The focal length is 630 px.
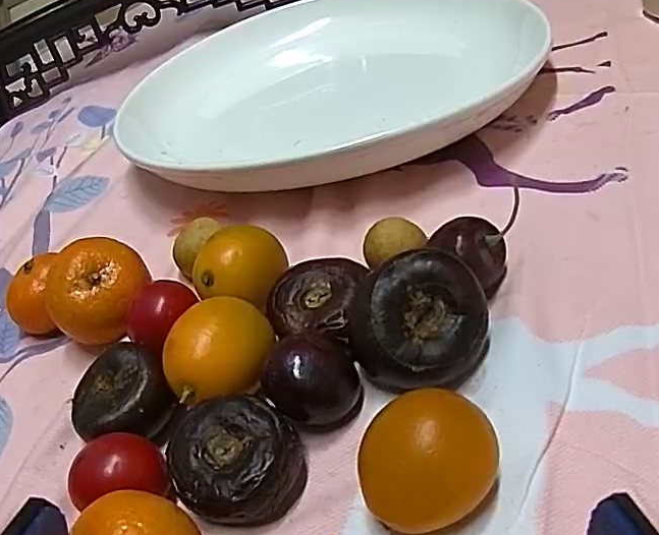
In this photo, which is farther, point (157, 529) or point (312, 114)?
point (312, 114)

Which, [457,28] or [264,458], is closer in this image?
[264,458]

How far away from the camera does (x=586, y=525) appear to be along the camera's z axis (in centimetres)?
14.3

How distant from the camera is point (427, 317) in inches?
7.37

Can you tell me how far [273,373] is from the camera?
18.8cm

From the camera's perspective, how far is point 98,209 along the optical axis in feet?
1.116

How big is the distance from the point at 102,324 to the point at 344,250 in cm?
10.2

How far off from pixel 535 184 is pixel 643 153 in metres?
0.056

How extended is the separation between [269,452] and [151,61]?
466mm

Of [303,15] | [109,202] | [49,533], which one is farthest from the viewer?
[303,15]

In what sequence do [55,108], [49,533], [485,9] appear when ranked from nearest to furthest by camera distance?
[49,533], [485,9], [55,108]

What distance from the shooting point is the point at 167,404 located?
0.200 meters

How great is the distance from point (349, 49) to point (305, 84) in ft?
0.172

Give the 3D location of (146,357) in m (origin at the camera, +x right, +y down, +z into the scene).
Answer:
(-0.063, 0.030, 0.208)

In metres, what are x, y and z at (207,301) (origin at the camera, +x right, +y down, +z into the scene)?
(-0.041, 0.011, 0.207)

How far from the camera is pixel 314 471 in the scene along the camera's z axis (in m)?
0.180

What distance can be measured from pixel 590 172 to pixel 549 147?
0.090ft

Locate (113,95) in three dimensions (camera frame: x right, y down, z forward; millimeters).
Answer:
(-181, -148, 494)

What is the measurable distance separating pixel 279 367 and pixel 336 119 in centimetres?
18.8

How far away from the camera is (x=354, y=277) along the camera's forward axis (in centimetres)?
21.7

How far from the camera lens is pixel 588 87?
309mm

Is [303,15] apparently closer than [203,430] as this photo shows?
No

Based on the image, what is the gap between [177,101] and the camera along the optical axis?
0.394 m
